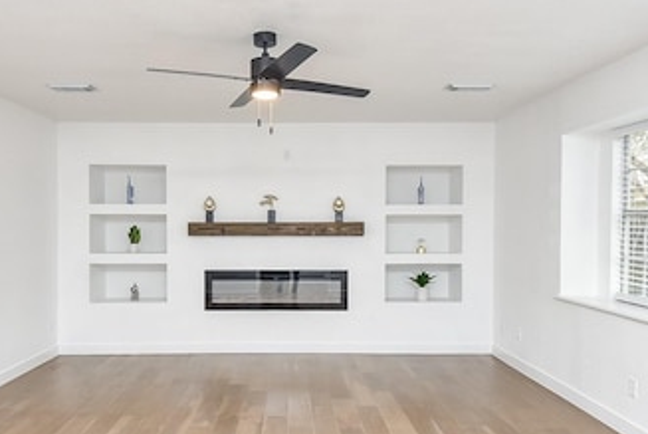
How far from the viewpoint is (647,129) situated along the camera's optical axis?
4445mm

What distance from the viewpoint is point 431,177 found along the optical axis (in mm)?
7055

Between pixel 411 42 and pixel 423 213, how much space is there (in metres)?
3.06

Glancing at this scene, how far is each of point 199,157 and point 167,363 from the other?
2.09m

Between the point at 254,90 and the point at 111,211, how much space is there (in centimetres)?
362

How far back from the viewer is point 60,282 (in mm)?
6380

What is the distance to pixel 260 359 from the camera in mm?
6191

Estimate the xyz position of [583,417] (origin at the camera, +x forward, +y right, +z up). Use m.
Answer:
(4.43, 1.78, -1.38)

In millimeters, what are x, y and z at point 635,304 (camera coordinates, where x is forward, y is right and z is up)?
(4518, 2152, -611)

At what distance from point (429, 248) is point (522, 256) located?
4.39ft

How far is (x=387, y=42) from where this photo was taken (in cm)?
375

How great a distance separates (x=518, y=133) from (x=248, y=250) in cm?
285

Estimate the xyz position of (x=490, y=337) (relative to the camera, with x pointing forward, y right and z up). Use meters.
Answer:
(6.61, 1.70, -1.25)

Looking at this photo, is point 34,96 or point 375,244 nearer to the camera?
point 34,96

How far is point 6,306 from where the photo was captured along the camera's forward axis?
527 centimetres

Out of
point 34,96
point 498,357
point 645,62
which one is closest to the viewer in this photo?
point 645,62

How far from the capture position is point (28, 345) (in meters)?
5.70

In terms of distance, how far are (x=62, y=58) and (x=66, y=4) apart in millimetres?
1054

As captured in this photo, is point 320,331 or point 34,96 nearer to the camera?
point 34,96

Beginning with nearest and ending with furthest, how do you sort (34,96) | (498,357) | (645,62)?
(645,62) < (34,96) < (498,357)

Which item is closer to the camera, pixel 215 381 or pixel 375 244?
pixel 215 381

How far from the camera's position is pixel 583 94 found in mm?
4686

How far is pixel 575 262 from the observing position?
504 cm
